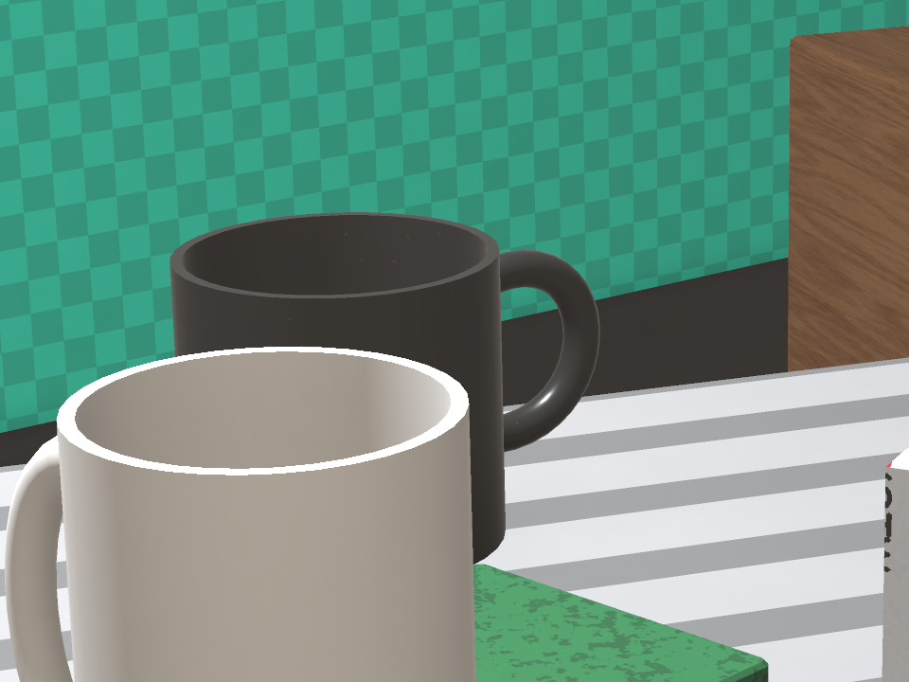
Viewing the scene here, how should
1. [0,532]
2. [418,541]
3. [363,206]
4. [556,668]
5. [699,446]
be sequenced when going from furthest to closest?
1. [363,206]
2. [699,446]
3. [0,532]
4. [556,668]
5. [418,541]

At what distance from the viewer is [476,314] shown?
727 millimetres

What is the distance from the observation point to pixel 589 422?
849 millimetres

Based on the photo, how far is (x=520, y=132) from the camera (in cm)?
414.9

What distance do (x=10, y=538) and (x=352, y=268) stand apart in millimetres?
243

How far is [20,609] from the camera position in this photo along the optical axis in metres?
0.561

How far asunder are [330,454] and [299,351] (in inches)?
0.79

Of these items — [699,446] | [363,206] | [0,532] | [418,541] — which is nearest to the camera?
[418,541]

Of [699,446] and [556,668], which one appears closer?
[556,668]

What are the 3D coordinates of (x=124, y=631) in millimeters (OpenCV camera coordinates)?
(-55, 48, 490)

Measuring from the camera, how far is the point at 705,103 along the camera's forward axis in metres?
4.332

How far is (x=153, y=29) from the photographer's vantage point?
3776 mm

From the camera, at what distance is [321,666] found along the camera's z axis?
1.588ft

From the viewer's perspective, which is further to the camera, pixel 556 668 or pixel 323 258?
pixel 323 258

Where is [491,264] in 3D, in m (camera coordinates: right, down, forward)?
(0.009, -0.019, 0.733)

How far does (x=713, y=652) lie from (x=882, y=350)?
1.782m

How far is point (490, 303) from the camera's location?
734mm

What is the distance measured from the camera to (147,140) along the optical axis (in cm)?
380.7

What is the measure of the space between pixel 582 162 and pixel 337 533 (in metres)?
3.763

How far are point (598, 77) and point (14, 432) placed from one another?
100.8 cm

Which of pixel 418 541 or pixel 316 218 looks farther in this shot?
pixel 316 218

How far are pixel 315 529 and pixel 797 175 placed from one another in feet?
6.764

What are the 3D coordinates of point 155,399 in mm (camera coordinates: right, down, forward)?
(-54, 10, 532)
